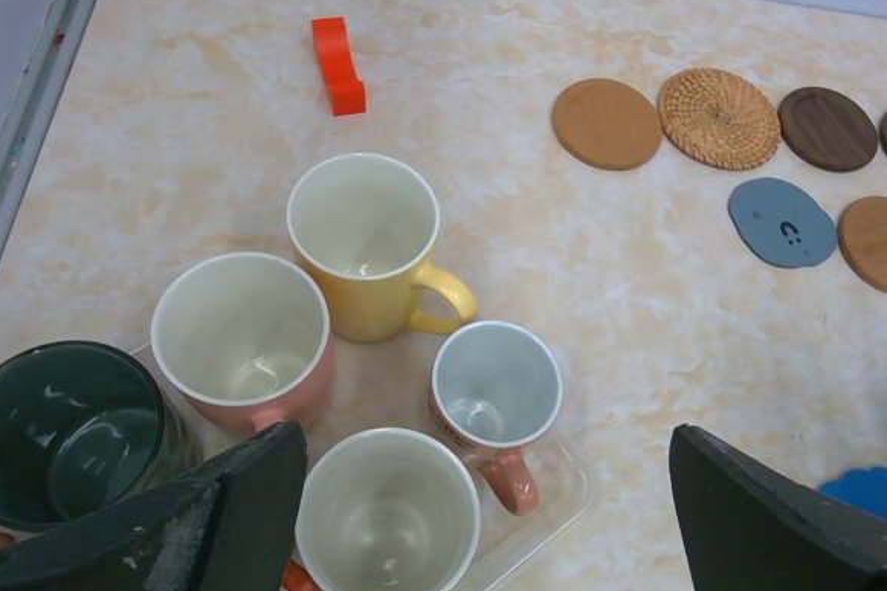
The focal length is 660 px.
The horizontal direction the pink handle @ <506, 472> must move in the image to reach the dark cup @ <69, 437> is left.
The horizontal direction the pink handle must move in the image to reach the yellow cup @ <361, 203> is left.
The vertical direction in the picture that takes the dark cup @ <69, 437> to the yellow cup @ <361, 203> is up.
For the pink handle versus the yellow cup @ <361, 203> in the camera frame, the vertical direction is down.
